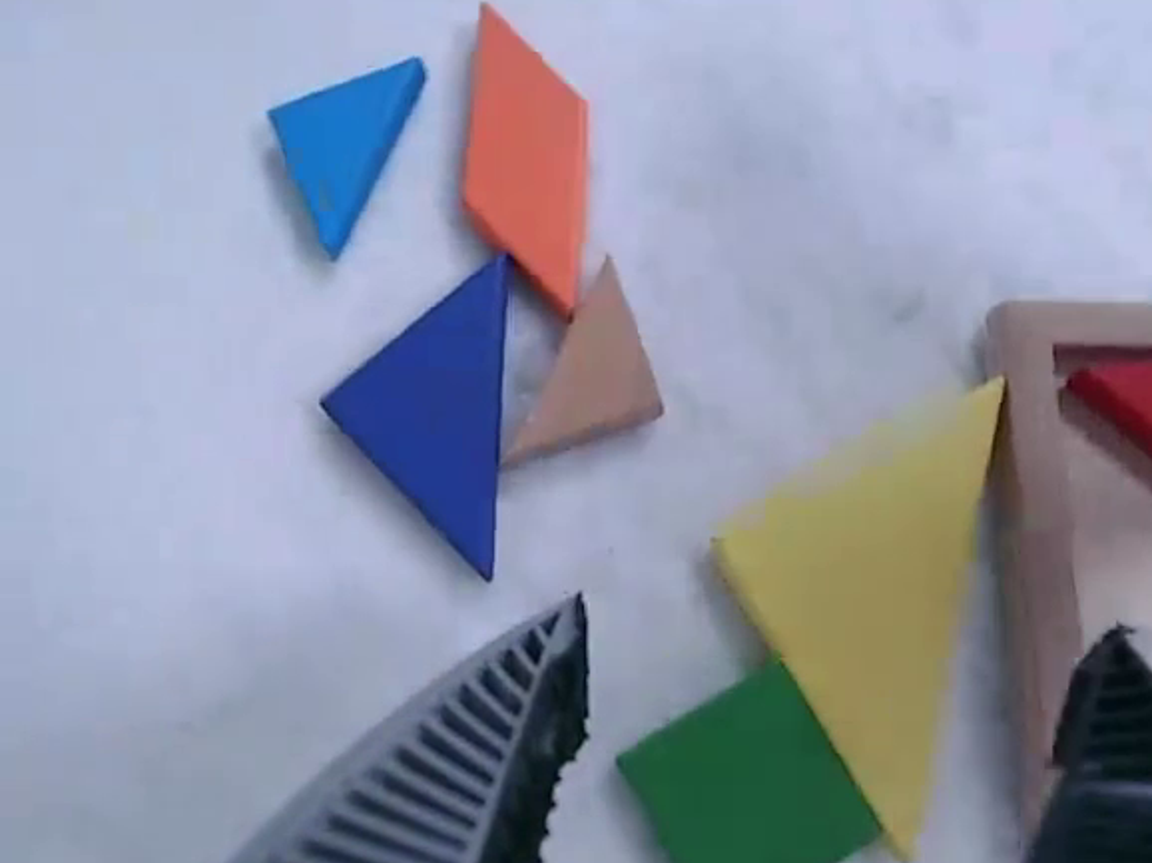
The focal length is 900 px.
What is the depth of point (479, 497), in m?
0.168
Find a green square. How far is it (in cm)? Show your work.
Location: (750, 796)
Edges: (661, 852), (830, 746)
Apparent size = √((830 - 661)² + (852 - 746)²) = 199 px
Actual size ≈ 3.6 cm
Depth = focal length · actual size / apparent size = 900 · 3.6 / 199 = 16.3 cm
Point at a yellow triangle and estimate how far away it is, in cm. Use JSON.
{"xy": [877, 567], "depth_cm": 17.7}
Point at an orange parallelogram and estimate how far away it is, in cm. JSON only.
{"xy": [529, 158], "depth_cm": 18.5}
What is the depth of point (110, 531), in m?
0.171
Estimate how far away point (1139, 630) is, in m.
0.179
